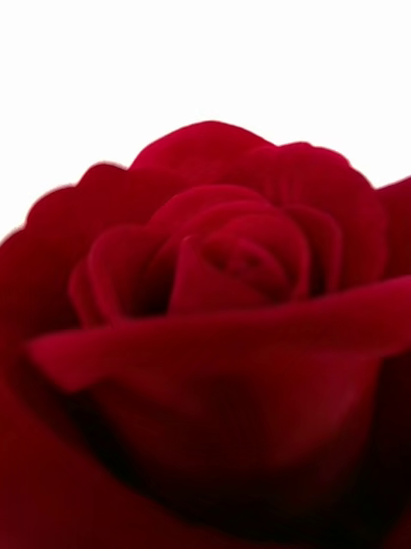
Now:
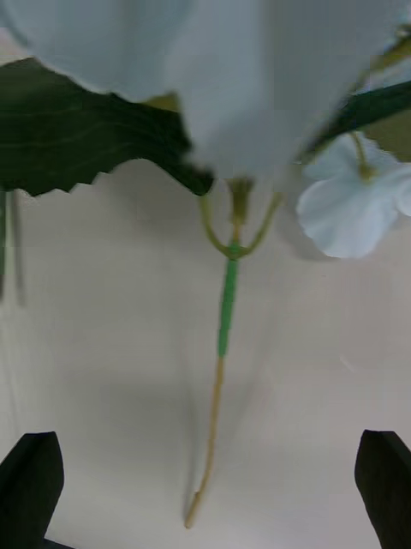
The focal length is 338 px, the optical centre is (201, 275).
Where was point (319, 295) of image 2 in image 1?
out of view
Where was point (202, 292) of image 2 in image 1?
out of view
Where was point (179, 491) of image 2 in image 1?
out of view
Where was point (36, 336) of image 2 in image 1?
out of view
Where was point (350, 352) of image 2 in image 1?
out of view
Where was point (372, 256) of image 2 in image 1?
out of view
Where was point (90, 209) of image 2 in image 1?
out of view
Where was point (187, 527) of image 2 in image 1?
out of view
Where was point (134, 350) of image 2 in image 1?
out of view
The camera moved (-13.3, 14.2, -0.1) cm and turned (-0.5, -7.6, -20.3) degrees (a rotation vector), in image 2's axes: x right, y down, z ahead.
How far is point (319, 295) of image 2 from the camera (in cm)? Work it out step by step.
In image 1: out of view, so can't triangulate
Estimated depth ≈ 15.1 cm
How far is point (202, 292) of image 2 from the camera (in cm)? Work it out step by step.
In image 1: out of view, so can't triangulate
Estimated depth ≈ 16.5 cm
